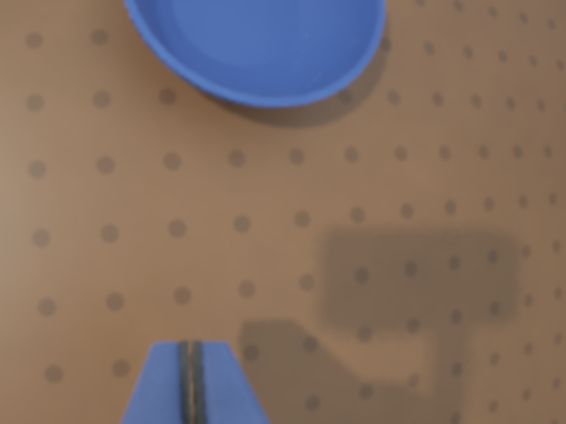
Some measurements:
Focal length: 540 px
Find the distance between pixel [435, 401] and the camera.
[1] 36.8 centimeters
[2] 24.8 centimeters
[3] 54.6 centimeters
2

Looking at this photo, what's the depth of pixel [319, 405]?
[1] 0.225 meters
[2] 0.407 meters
1

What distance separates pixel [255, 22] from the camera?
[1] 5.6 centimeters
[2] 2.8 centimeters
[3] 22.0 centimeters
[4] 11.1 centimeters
3

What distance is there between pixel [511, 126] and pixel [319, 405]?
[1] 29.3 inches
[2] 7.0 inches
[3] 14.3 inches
2

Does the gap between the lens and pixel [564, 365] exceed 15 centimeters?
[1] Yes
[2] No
1

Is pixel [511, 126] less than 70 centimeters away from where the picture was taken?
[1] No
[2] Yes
2

